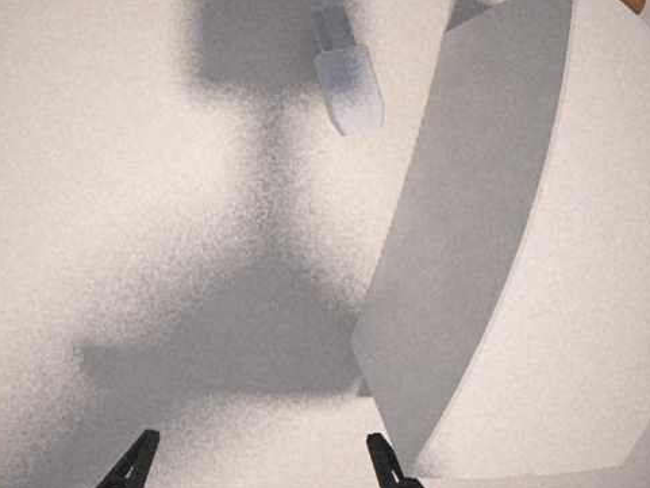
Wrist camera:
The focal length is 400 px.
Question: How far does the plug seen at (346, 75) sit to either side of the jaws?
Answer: Right: 2.7 centimeters

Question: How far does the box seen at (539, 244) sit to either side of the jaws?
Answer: Right: 5.7 centimeters

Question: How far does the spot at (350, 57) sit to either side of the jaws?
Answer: Right: 2.9 centimeters

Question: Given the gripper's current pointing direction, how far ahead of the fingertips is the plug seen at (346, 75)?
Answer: 1.3 centimeters

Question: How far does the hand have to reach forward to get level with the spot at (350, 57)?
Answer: 1.3 centimeters

